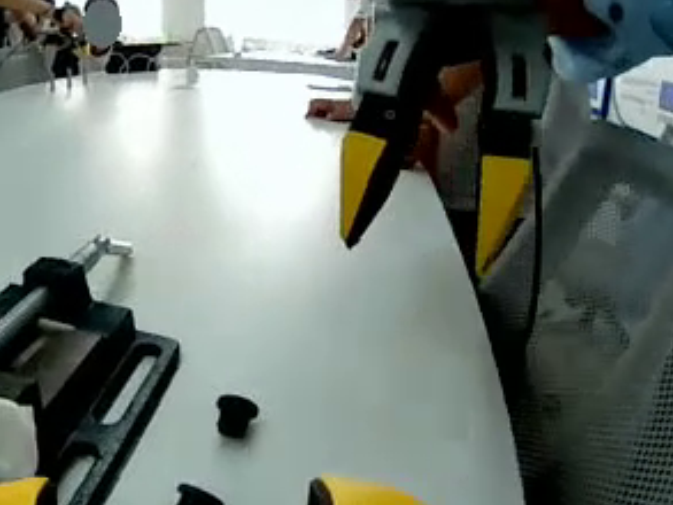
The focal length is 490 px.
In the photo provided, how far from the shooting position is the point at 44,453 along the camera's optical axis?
145 millimetres

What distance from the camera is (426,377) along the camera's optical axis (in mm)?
254

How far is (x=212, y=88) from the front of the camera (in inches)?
50.29

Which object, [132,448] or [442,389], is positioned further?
[442,389]

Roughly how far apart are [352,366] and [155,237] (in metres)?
0.197

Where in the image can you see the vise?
[31, 373]

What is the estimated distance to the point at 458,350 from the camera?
0.926ft

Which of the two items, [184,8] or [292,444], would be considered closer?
[292,444]

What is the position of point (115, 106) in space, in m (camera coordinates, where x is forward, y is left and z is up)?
(0.932, 0.460, 0.323)

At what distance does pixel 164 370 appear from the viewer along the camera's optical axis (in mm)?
214

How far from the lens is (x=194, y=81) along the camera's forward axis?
50.73 inches

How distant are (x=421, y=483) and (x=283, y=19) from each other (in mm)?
5007

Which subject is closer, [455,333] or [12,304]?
[12,304]

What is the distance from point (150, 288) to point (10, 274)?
0.103 metres

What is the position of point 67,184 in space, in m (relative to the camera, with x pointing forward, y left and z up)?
(0.448, 0.278, 0.075)

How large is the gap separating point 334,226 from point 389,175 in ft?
0.702

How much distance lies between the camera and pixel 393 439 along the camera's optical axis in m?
0.208

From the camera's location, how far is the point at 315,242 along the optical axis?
39.1cm
